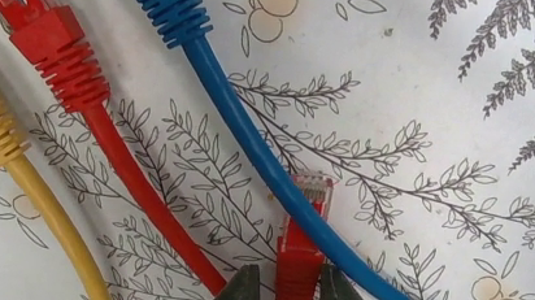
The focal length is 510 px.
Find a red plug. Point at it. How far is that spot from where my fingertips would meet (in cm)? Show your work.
Where the fingertips would meet: at (289, 278), depth ≈ 14.9 cm
Red plug: at (43, 27), depth ≈ 11.1 cm
Ahead = object depth − fingertip depth = 11.1 − 14.9 = -3.8 cm
Right of the fingertips ≈ -5.4 cm
Down from the fingertips ≈ -6.0 cm
Distance = √(ahead² + right² + down²) = √((-3.8)² + (-5.4)² + (-6.0)²) = 8.9 cm
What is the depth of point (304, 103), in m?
0.14
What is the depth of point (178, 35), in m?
0.11
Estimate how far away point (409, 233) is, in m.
0.15
